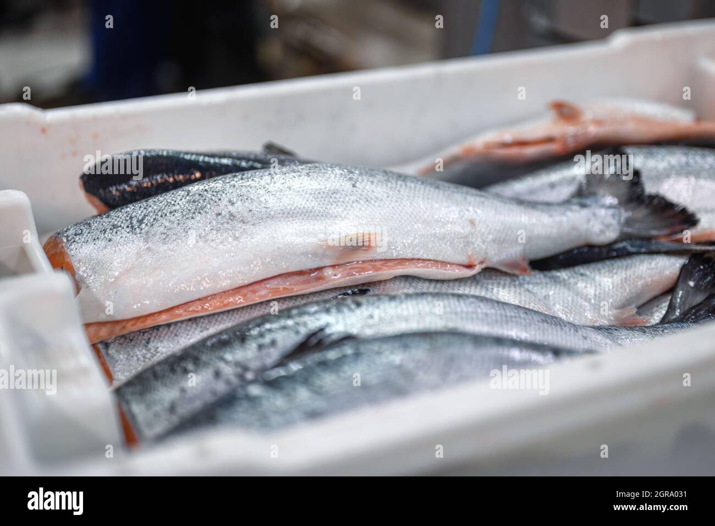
Estimate the distance from the camera to the fish at column 324, row 239.
Answer:
86.6 centimetres
Which is closer: point column 189, row 205, point column 709, row 87?
Answer:
point column 189, row 205
Tell me the distance between the camera and point column 6, row 301.
Answer:
69.3 centimetres
Is the separation between point column 576, row 55 and the camera under 60 centimetres? (Y/N)
Answer:
N
I need the actual distance from point column 6, row 301 to the fish at column 324, row 239, not the on-screen one.
Answer:
28.6 centimetres
